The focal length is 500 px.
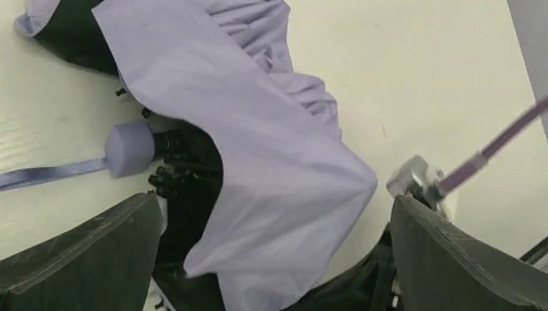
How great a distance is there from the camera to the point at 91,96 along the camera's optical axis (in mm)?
362

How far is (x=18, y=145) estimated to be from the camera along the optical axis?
334mm

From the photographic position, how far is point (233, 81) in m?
0.310

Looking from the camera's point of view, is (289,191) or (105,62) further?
(105,62)

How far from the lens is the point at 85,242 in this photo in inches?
4.01

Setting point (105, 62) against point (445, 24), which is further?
point (445, 24)

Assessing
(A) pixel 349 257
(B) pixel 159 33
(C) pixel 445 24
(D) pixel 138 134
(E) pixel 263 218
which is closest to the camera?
(E) pixel 263 218

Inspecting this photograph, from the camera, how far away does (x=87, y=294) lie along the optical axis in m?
0.099

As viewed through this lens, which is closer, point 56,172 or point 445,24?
point 56,172

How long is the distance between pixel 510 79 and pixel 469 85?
0.309 ft

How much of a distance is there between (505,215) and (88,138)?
49.9 cm

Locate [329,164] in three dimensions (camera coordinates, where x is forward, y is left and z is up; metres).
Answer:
(0.306, -0.034, -0.005)

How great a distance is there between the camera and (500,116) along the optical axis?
2.064 feet

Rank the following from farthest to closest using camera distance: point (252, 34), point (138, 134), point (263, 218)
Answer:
point (252, 34), point (138, 134), point (263, 218)

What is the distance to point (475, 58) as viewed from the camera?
2.013 feet

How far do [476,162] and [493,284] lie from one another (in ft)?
0.791

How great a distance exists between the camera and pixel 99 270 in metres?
0.105

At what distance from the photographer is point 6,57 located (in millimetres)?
336

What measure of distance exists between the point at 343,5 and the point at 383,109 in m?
0.115

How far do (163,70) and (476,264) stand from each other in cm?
23.7

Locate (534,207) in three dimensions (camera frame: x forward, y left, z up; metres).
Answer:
(0.647, -0.349, -0.069)

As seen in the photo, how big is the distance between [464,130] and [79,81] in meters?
0.432

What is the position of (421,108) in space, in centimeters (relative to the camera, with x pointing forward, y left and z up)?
(55.0, -16.6, 5.3)
